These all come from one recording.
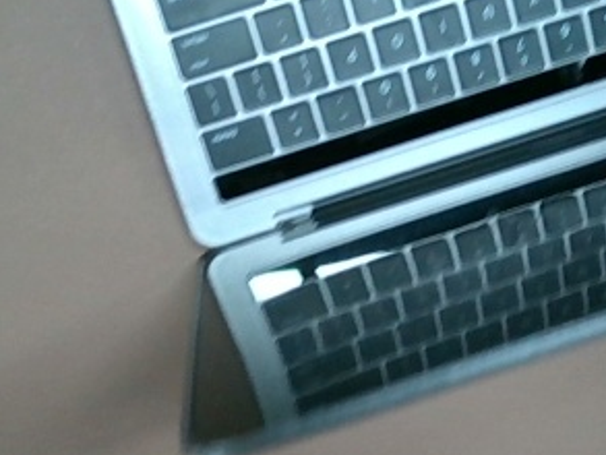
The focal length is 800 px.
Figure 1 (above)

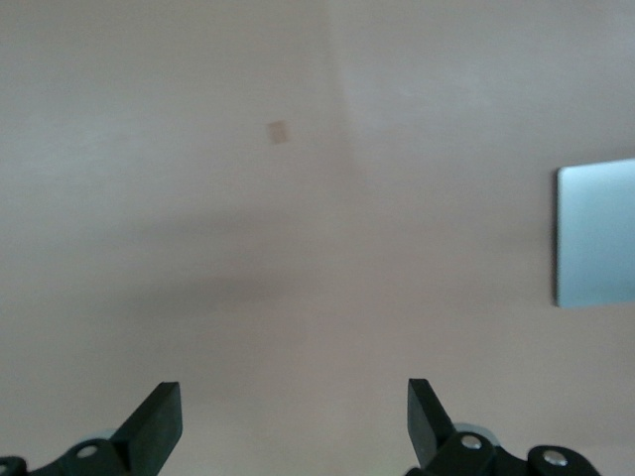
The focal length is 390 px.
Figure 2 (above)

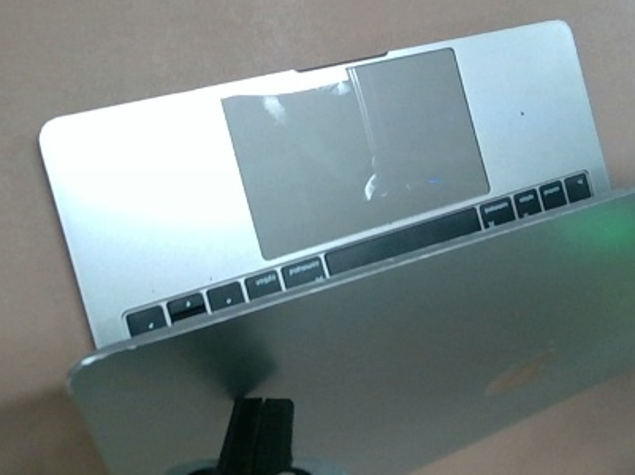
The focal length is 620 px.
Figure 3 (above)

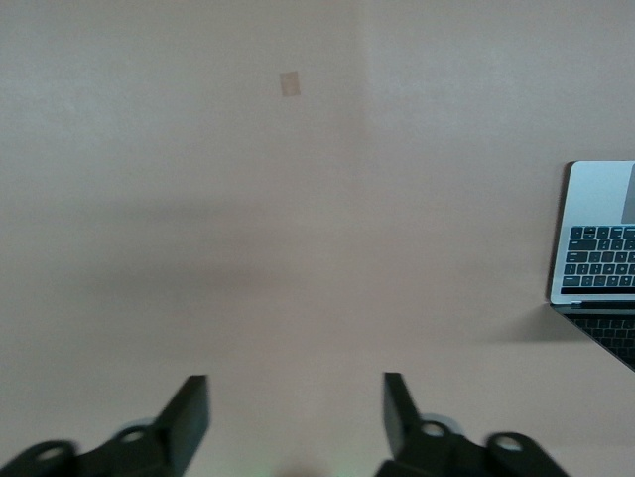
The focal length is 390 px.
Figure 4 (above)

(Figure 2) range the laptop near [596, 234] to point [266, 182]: 48 centimetres
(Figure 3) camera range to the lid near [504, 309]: 21 centimetres
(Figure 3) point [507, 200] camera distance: 35 centimetres
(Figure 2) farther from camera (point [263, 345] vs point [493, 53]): point [263, 345]
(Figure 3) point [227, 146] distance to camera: 30 centimetres
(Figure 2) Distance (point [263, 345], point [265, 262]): 14 centimetres
